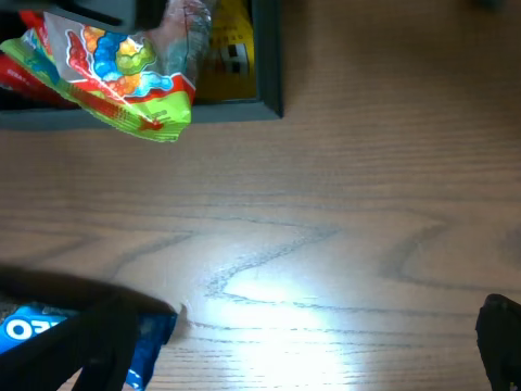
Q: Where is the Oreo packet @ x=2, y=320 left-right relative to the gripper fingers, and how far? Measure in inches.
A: 8.7 inches to the left
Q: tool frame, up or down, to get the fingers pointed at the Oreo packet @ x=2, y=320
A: down
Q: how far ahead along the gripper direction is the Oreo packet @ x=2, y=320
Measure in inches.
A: 4.7 inches
